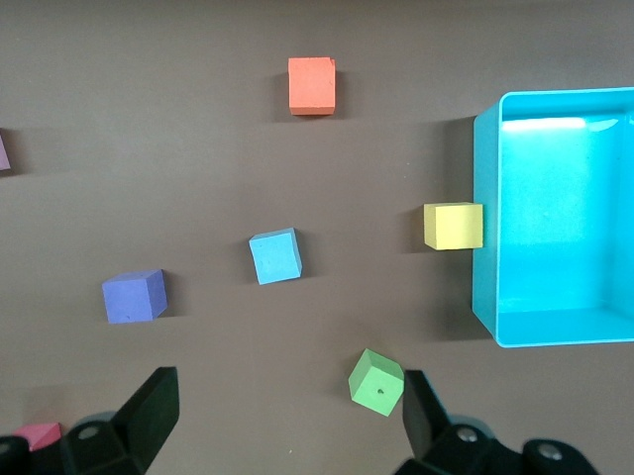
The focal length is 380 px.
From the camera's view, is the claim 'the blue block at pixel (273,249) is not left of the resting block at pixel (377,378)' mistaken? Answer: yes
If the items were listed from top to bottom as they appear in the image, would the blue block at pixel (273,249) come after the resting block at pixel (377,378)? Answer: no
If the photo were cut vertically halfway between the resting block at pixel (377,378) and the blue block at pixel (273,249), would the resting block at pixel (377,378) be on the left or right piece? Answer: right
